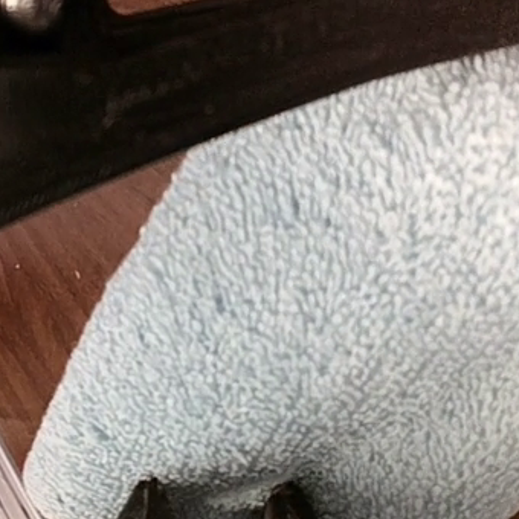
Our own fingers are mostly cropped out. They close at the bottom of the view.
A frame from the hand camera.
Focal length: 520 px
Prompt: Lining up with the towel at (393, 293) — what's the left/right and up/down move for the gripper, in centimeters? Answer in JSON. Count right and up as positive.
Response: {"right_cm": 2.6, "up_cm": 4.8}

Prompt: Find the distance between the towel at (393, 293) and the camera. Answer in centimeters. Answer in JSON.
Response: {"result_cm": 7.4}

